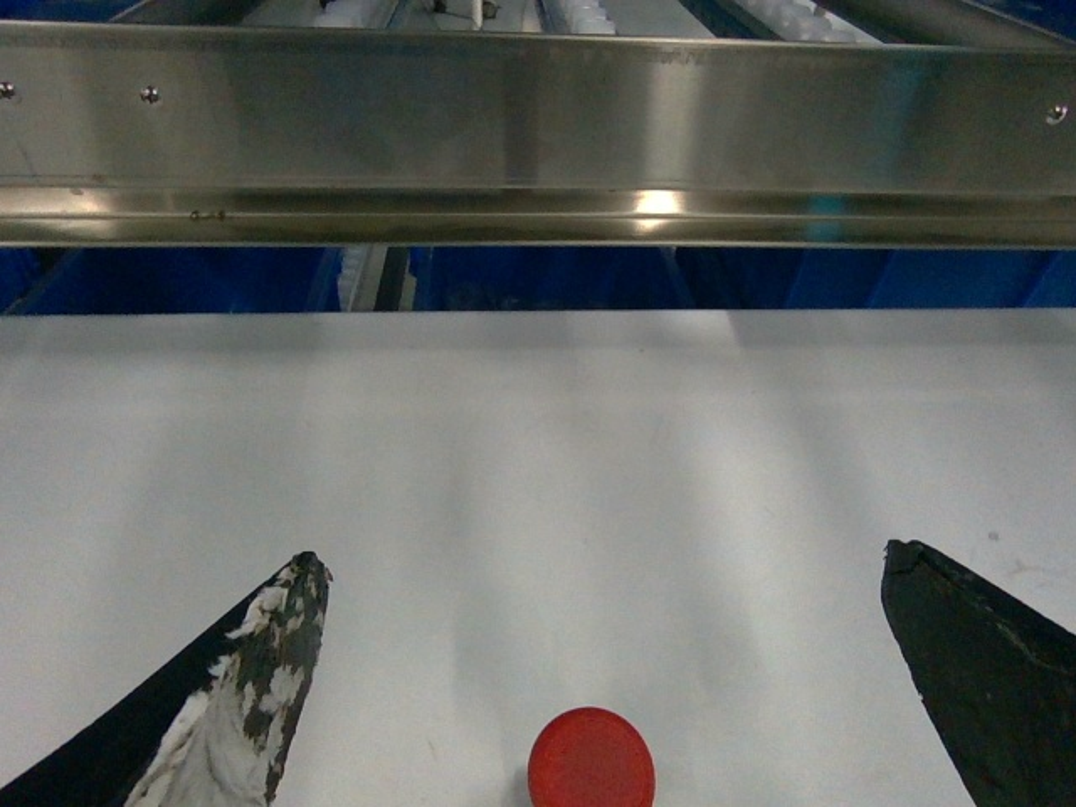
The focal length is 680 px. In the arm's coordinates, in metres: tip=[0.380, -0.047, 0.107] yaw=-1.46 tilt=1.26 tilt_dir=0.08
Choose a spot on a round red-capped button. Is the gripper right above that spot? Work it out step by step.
Round red-capped button: pixel (592, 760)
Where the gripper would land: (556, 781)
Error right in the picture ≈ 0.011 m
Error up in the picture ≈ 0.006 m
Picture right, in the arm's axes = (cos(yaw), sin(yaw)) = (cos(-1.46), sin(-1.46)) = (0.111, -0.994)
Picture up, in the arm's axes = (-sin(yaw), cos(yaw)) = (0.994, 0.111)
Move = error right * picture right + error up * picture up = 0.011 * (0.111, -0.994) + 0.006 * (0.994, 0.111) = (0.007, -0.010) m
New position = tip + move = (0.380, -0.047) + (0.007, -0.010) = (0.387, -0.057) m
Length of the move = sqrt(0.007^2 + (-0.010)^2) = 0.012 m
Lined up (within 0.02 m)? 0.012 < 0.02, so yes
